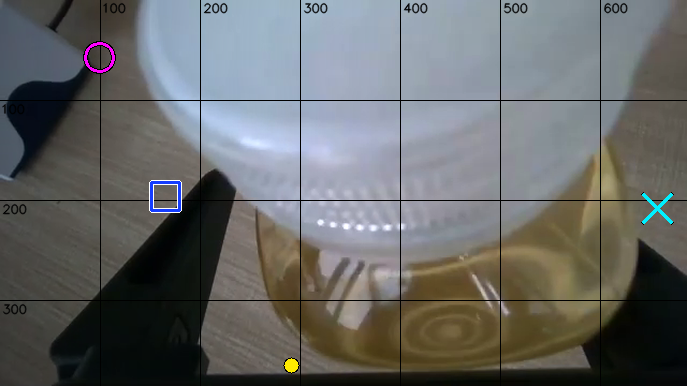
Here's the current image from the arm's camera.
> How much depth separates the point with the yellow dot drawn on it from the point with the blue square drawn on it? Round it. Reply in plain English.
Something like 5 cm.
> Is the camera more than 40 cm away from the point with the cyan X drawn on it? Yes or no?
no
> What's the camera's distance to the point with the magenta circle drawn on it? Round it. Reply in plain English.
Estimated at 29 cm.
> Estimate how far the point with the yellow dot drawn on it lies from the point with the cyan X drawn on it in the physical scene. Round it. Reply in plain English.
Roughly 21 cm in a straight line.
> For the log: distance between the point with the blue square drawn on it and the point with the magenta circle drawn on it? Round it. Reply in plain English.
I get 16 cm.
